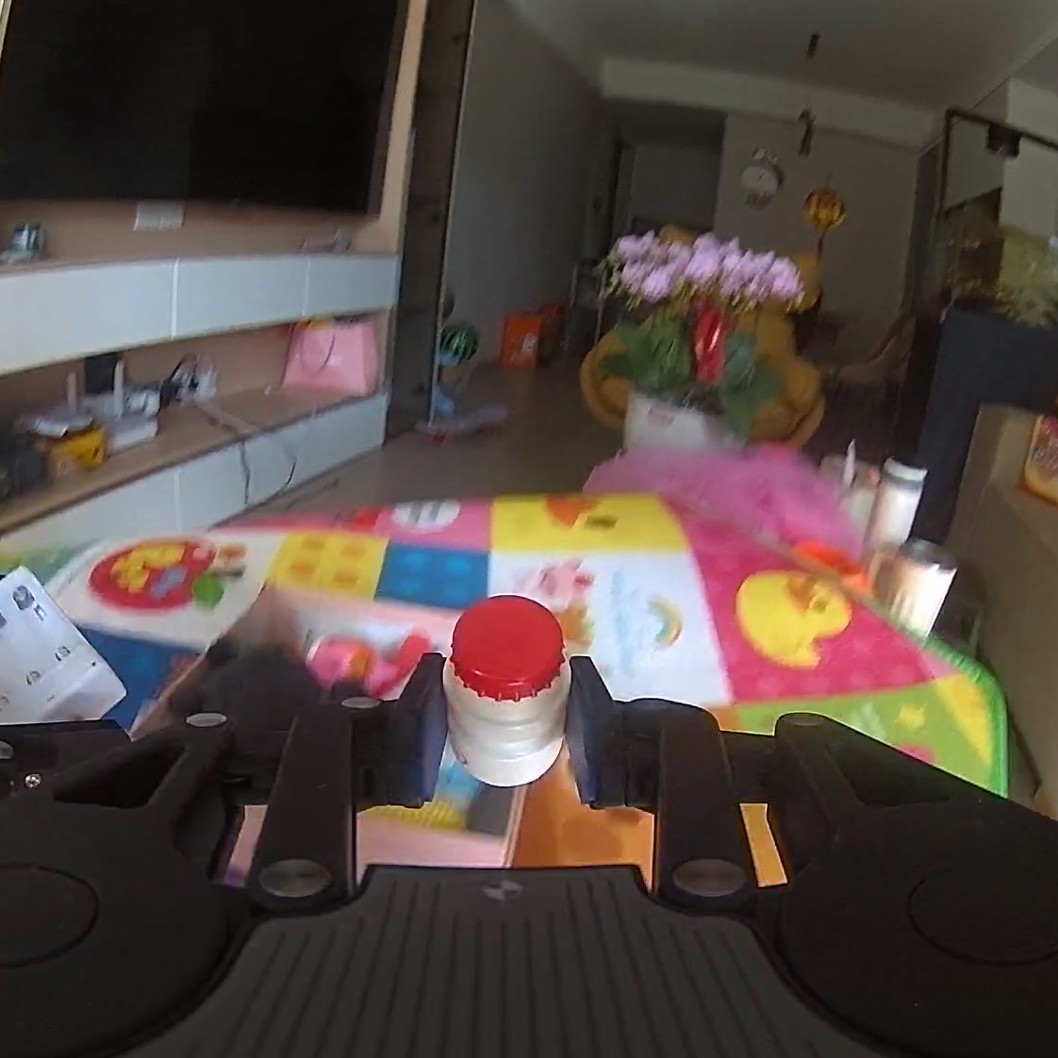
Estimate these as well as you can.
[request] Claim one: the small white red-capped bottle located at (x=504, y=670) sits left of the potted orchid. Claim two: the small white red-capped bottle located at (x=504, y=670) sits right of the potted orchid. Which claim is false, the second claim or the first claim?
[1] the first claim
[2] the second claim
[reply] 2
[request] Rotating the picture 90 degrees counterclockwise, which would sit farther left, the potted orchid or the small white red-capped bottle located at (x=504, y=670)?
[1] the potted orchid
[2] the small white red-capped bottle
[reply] 1
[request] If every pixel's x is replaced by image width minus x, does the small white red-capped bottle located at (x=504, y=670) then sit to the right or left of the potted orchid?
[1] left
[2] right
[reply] 2
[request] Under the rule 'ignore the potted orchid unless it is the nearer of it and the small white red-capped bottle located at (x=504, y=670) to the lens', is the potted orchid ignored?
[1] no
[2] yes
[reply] 2
